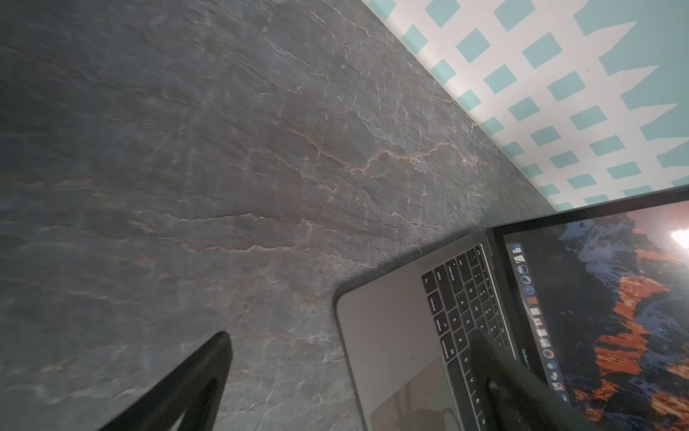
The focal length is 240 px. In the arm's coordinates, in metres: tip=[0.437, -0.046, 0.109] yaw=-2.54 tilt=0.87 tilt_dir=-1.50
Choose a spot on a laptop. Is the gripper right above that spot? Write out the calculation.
Laptop: pixel (570, 284)
Where the gripper would land: (281, 314)
Error right in the picture ≈ 0.282 m
Error up in the picture ≈ 0.015 m
Picture right, in the arm's axes = (cos(yaw), sin(yaw)) = (cos(-2.54), sin(-2.54)) = (-0.824, -0.566)
Picture up, in the arm's axes = (-sin(yaw), cos(yaw)) = (0.566, -0.824)
Move = error right × picture right + error up × picture up = 0.282 × (-0.824, -0.566) + 0.015 × (0.566, -0.824) = (-0.224, -0.172) m
Goal = tip + move = (0.437, -0.046) + (-0.224, -0.172) = (0.213, -0.218) m
Distance to move = √((-0.224)² + (-0.172)²) = 0.282 m
Lined up (within 0.02 m)? 0.282 ≥ 0.02, so no
